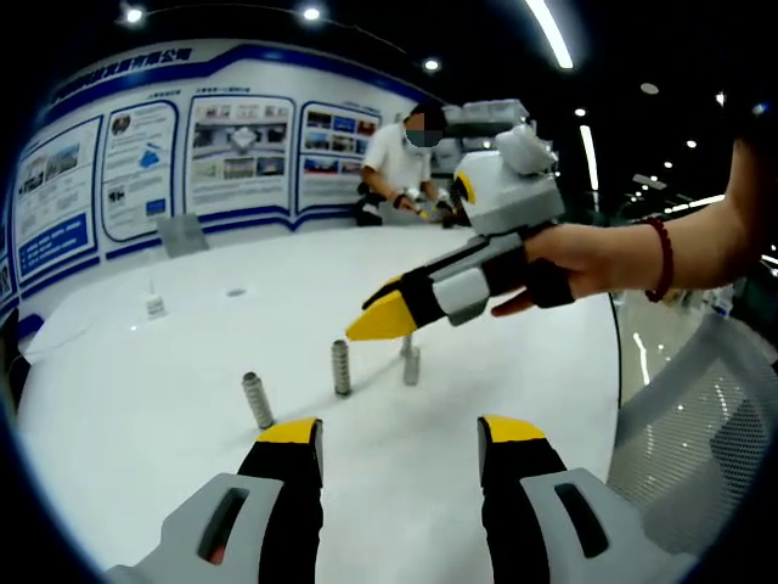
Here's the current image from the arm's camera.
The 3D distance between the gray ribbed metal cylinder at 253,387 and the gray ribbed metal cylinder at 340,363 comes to 0.080 meters.
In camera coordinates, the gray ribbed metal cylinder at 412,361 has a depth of 0.274 meters.
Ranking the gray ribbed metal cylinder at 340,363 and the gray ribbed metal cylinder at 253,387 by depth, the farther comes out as the gray ribbed metal cylinder at 340,363.
